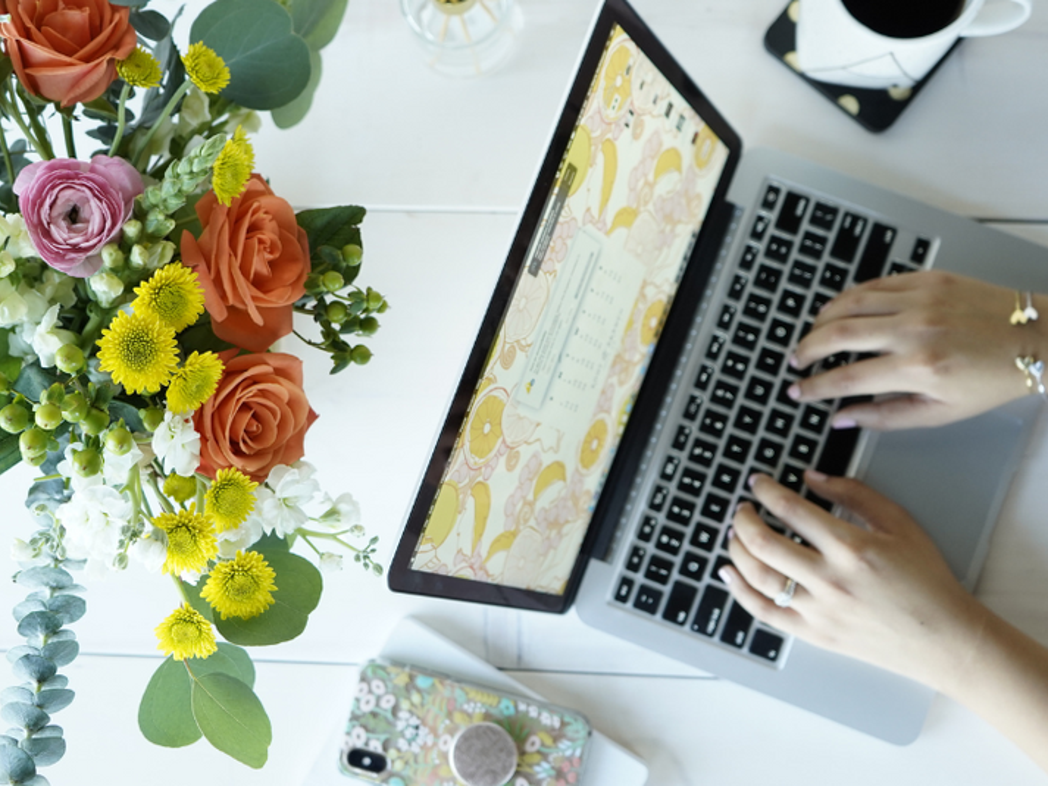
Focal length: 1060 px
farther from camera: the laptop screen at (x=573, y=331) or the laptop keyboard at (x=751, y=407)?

the laptop keyboard

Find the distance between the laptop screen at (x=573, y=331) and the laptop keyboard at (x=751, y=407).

0.173 metres

